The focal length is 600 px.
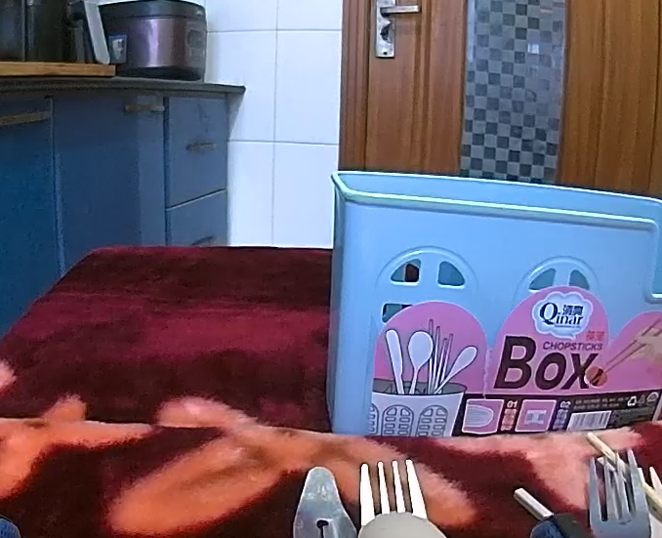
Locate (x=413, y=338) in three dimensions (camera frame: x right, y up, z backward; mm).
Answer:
(36, -30, -259)

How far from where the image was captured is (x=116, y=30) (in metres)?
1.252

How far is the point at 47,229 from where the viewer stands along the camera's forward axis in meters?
0.812

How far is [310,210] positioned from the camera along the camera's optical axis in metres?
1.586

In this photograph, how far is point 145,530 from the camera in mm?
189

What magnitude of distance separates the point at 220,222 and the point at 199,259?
3.378ft

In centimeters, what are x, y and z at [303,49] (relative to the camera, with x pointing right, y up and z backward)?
(-6.3, 56.6, -147.8)

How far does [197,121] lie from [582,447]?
1224 millimetres

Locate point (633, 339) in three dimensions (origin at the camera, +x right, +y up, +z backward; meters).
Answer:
(0.150, -0.031, -0.271)

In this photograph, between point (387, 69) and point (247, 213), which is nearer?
point (387, 69)

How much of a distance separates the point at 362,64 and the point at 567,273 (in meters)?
1.310

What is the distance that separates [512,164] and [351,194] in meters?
1.321

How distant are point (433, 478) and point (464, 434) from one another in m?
0.050

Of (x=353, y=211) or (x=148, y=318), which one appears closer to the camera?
(x=353, y=211)

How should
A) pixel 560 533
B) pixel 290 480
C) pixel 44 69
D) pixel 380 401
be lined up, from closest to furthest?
pixel 560 533
pixel 290 480
pixel 380 401
pixel 44 69

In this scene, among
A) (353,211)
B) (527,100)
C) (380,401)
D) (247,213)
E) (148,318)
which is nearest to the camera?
(353,211)

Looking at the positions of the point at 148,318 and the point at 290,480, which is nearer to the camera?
the point at 290,480

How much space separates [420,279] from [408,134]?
129.2cm

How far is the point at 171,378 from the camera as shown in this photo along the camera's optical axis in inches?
12.63

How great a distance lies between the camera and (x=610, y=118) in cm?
137.3

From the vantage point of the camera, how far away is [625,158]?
1386 mm

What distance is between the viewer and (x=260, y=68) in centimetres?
150.7

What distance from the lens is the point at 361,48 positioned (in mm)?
1448
